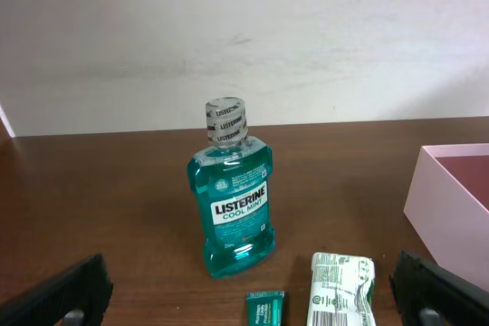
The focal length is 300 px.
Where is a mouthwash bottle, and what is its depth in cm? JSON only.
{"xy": [229, 167], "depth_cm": 23.7}
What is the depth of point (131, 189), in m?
0.44
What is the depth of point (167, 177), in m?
0.47
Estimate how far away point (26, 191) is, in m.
0.45
